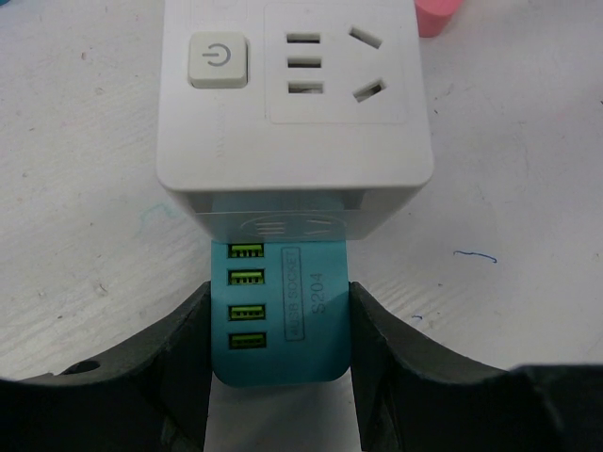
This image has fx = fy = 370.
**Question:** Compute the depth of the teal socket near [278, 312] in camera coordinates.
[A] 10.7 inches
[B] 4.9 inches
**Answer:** B

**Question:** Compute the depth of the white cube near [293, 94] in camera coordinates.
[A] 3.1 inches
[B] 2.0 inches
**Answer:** A

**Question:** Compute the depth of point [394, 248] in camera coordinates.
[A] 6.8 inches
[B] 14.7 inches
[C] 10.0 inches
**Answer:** A

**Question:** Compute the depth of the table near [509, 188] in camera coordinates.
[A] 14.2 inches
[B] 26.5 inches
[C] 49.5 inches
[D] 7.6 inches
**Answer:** D

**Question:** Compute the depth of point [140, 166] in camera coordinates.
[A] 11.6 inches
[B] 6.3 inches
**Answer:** B

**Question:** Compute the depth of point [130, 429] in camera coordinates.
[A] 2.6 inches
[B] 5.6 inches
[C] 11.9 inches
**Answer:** A

